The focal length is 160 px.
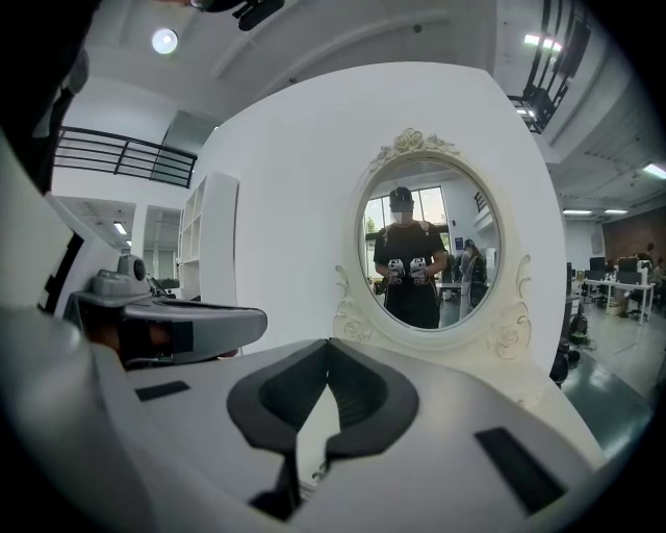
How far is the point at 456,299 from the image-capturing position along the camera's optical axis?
0.393 m

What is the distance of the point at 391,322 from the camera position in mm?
471

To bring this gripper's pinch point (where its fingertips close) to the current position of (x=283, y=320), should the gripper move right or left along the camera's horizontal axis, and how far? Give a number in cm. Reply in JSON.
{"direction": "left", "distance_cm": 23.7}

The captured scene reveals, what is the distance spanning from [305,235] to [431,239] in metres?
0.472

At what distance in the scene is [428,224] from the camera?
43.3 centimetres

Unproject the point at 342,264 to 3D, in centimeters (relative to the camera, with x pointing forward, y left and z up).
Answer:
(54.7, -3.4, -0.3)

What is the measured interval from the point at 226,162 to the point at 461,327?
206.1cm

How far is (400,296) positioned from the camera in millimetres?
476

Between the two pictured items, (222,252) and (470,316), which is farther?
(222,252)

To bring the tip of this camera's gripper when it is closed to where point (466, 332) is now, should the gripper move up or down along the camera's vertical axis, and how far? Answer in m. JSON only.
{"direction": "down", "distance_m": 0.142}

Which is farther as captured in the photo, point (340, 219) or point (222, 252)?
point (222, 252)

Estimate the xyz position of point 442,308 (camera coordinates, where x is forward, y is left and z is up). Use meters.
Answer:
(0.412, -0.333, -0.135)

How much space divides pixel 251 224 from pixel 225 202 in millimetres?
346

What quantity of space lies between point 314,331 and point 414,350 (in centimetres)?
38.8

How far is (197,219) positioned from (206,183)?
26.0 centimetres

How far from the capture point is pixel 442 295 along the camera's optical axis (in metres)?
0.414

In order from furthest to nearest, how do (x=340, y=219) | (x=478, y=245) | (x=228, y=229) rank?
(x=228, y=229)
(x=340, y=219)
(x=478, y=245)

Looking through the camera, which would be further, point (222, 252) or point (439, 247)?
point (222, 252)

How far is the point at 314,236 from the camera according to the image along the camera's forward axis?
0.621 meters

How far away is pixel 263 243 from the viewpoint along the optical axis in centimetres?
81.4

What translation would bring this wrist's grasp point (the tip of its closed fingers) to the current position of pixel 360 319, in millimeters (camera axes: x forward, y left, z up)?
(410, -100, -135)

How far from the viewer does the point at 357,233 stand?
1.737 ft

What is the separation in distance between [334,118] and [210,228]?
0.986 m

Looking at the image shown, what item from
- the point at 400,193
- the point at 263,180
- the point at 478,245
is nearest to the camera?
the point at 478,245

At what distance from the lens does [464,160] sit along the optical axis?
1.094 ft

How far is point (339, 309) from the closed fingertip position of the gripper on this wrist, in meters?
0.464

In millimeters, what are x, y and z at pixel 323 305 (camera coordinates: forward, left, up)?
(601, 40, -162)
